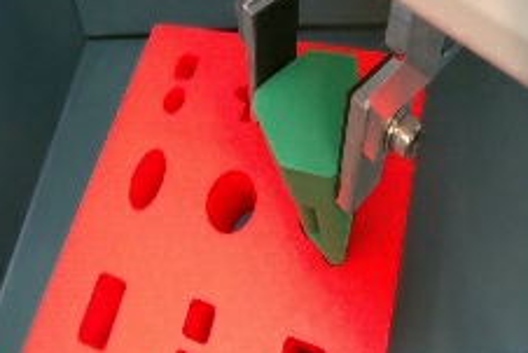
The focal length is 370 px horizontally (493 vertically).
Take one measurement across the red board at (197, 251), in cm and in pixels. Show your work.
Real span ≈ 22.5 cm
Edge pixels: (83, 205), (388, 329)
Span in pixels = √((388 − 83)² + (329 − 205)²) = 329 px
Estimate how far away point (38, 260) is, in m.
0.33
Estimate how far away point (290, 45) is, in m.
0.15
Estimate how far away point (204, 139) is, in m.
0.27
